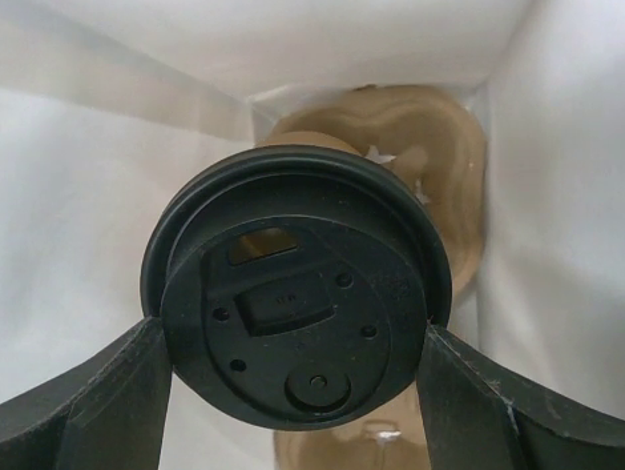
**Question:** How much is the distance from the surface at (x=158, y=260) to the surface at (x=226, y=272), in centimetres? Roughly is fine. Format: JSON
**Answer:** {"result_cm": 2}

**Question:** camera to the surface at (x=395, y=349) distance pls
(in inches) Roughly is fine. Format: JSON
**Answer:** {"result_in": 6}

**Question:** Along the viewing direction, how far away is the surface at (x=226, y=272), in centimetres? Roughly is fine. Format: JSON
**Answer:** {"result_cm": 13}

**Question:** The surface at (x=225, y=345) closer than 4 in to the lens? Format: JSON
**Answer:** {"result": false}

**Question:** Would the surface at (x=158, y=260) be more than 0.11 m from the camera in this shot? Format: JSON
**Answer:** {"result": true}

